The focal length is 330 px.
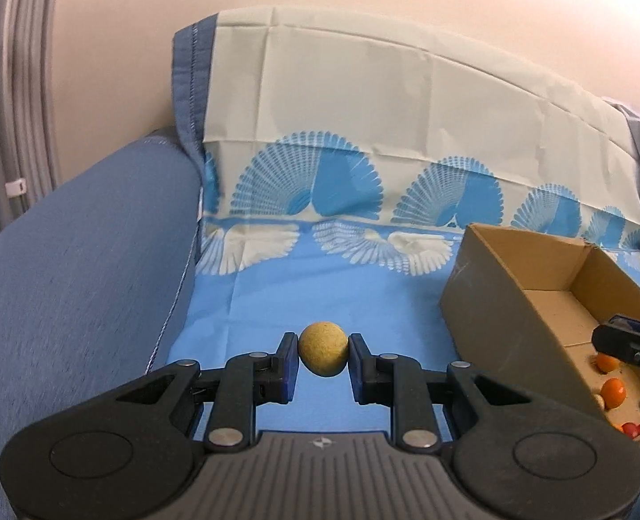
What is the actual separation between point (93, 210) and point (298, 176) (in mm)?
366

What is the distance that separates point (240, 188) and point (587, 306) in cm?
64.9

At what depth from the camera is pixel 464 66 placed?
1.757 ft

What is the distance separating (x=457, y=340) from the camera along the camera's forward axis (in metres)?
0.392

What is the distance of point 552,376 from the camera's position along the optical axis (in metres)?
0.213

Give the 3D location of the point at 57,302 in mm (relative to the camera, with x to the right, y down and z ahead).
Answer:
(-180, 29, 171)

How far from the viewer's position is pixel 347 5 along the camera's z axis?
574mm

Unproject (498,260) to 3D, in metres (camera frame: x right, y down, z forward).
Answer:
(0.197, 0.001, 0.326)

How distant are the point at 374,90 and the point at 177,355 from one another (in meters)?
0.528

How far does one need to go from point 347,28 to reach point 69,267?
0.570m

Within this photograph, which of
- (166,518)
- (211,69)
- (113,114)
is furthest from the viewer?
(113,114)

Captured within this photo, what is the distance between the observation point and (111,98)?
616 mm

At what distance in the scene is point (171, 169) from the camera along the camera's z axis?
0.442 meters

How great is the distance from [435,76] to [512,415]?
2.104ft

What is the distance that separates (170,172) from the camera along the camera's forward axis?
43.4 cm

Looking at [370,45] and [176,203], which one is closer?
[176,203]

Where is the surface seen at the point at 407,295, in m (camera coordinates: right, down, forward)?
(0.130, 0.052, 0.479)

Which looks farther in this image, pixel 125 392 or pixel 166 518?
pixel 125 392

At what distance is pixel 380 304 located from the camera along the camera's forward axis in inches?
17.91

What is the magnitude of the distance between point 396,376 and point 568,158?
86.6 centimetres

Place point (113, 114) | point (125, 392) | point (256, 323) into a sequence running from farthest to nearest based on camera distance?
point (113, 114)
point (256, 323)
point (125, 392)

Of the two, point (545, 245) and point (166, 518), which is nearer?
point (166, 518)

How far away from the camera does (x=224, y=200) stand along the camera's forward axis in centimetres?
55.6
